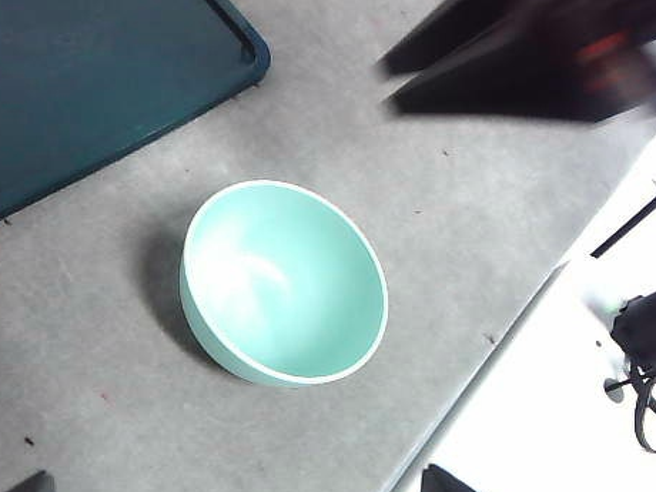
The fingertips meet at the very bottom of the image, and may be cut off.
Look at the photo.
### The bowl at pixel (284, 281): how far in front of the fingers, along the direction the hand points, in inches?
11.6 in more.

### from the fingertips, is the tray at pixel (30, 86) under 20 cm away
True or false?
false

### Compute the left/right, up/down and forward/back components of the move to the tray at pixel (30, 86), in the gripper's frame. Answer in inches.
In the end effector's own frame, reaching the tray at pixel (30, 86) takes a move of 5.0 in to the left, 2.8 in up and 12.3 in forward.

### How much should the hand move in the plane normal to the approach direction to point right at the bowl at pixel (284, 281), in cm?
The in-plane displacement from the gripper axis to the bowl at pixel (284, 281) amounts to 2.7 cm to the right and 4.5 cm down.

